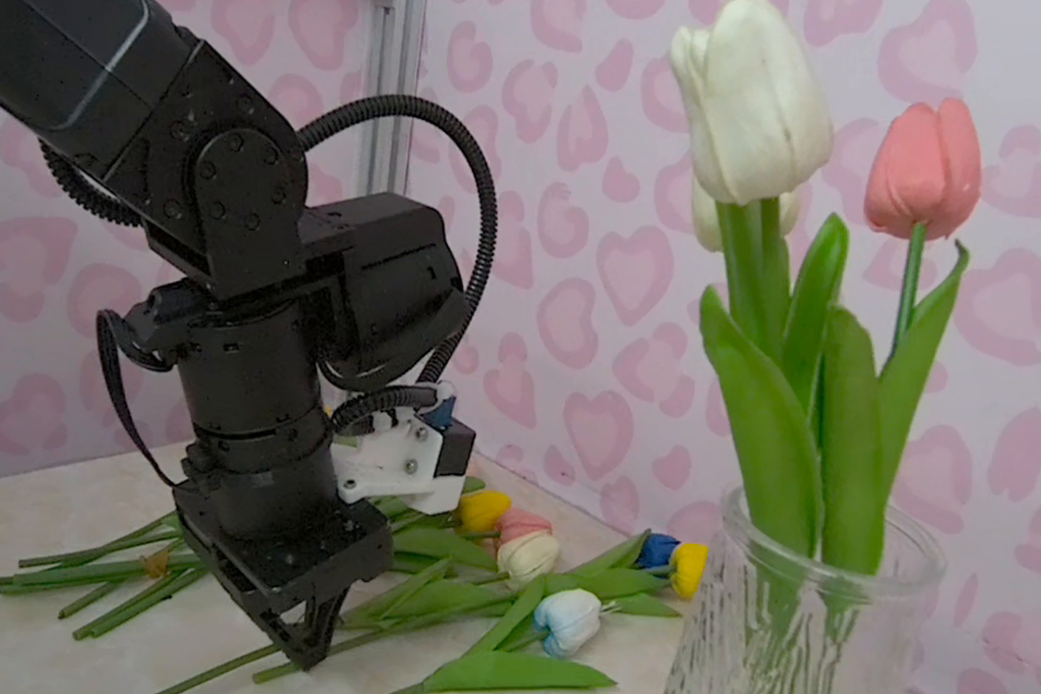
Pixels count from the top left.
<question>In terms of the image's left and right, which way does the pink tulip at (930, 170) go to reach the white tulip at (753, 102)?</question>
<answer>left</answer>
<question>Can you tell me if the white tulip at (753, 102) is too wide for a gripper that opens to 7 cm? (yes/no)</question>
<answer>no</answer>
